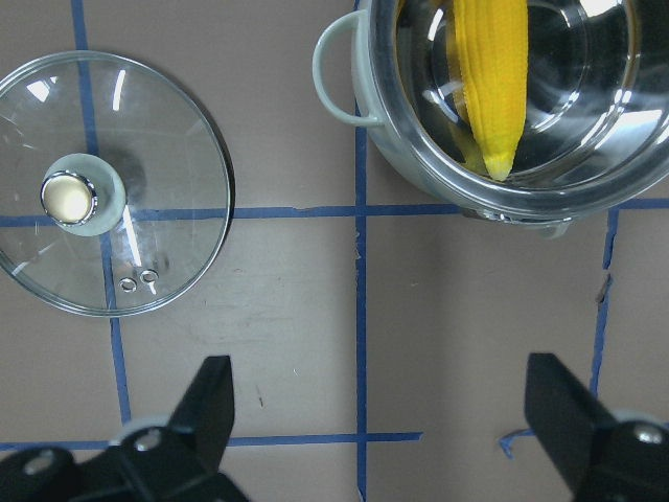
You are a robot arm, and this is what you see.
**Give me the range from the camera to pixel <626, 167>. Report lengths in cm.**
31.9 centimetres

**Please report the distance between the lens and the pot at <367, 122>. Report lengths in cm.**
32.1 centimetres

**In three-dimensional space, how far apart are the lid at <110, 200> and the pot at <367, 122>? Report lengths in cm.**
23.1 centimetres

**I'd like the distance from the camera to pixel <459, 173>. Report lengths in cm.**
31.5 centimetres

**What's the distance to the lid at <110, 200> from the camera position? Report lengths in cm.**
40.7 centimetres

**What distance separates pixel <633, 89> from the camera? Report lengths in cm.**
35.9 centimetres

**Judge whether pixel <254, 66> lies more than 80 centimetres away from the camera.**
no

